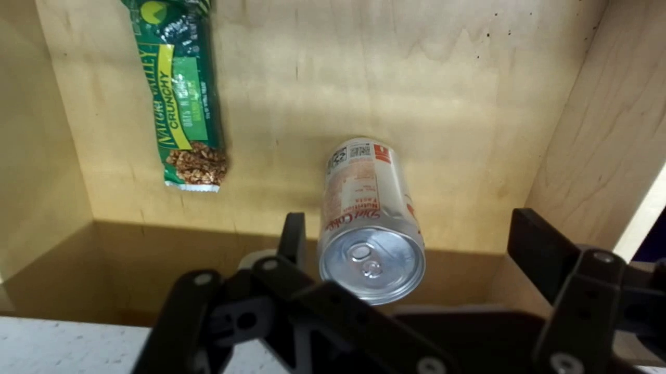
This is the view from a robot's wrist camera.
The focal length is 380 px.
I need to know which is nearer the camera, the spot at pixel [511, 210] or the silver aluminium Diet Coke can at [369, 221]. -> Between the silver aluminium Diet Coke can at [369, 221] and the spot at pixel [511, 210], the nearer to the camera turns out to be the silver aluminium Diet Coke can at [369, 221].
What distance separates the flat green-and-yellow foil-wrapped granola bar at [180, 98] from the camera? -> In this image, the depth of the flat green-and-yellow foil-wrapped granola bar at [180, 98] is roughly 8.8 inches.
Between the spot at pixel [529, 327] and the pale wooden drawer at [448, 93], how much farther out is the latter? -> Along the optical axis, the pale wooden drawer at [448, 93] is offset behind the spot at pixel [529, 327] by 6.3 inches.
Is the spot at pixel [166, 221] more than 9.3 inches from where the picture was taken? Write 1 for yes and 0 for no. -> 1
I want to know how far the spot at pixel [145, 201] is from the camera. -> Judging by eye, the spot at pixel [145, 201] is 11.5 inches from the camera.
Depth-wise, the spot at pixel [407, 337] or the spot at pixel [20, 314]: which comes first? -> The spot at pixel [407, 337] and the spot at pixel [20, 314] differ in depth, and the closer of them is the spot at pixel [407, 337].
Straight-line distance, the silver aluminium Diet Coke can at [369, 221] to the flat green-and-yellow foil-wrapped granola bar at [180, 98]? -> distance from the silver aluminium Diet Coke can at [369, 221] to the flat green-and-yellow foil-wrapped granola bar at [180, 98] is roughly 5.3 inches
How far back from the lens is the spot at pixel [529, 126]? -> Looking through the camera, the spot at pixel [529, 126] is about 10.3 inches away.
